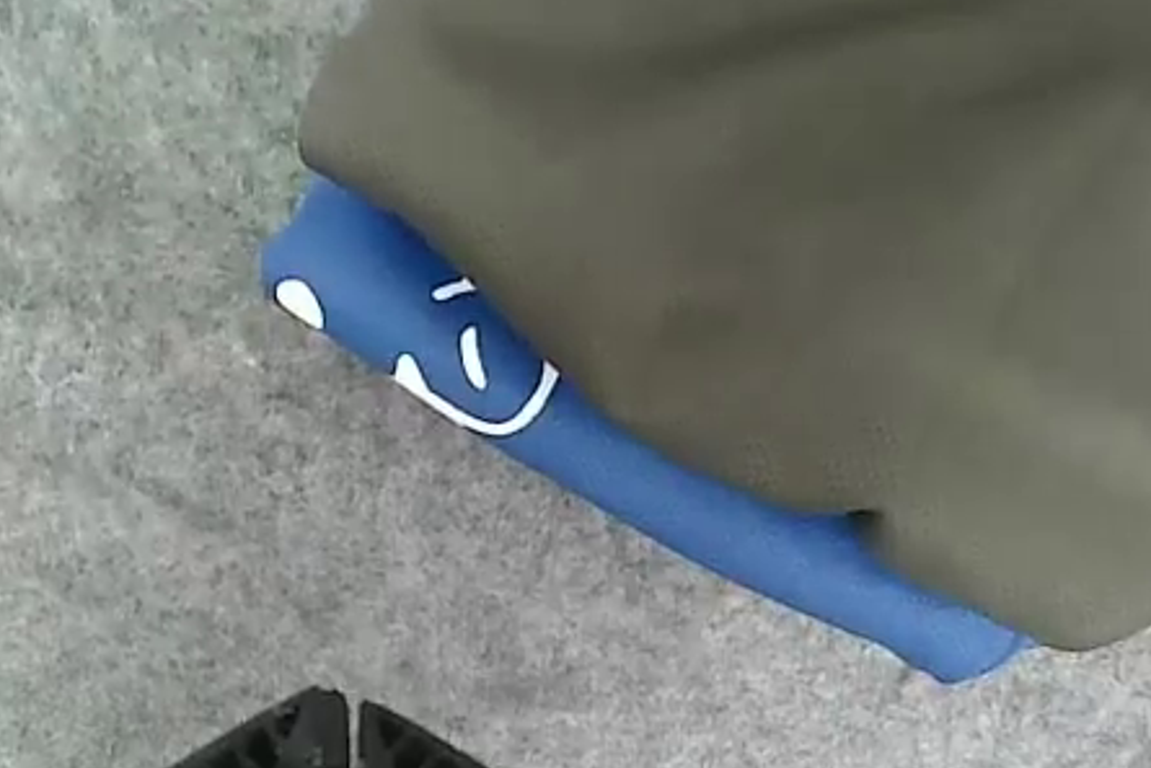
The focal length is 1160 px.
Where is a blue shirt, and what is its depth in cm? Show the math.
Position in the image: (616, 471)
Endpoints: (283, 227), (971, 679)
Apparent size = sqrt((971 - 283)^2 + (679 - 227)^2) = 823 px
Physical size: about 14.3 cm
Distance from the camera = focal length * physical size / apparent size = 1160 * 14.3 / 823 = 20.2 cm
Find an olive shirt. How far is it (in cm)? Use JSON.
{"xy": [797, 205], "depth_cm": 17.0}
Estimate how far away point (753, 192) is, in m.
0.17
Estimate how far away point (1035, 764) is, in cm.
28.4
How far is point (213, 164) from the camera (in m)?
0.23
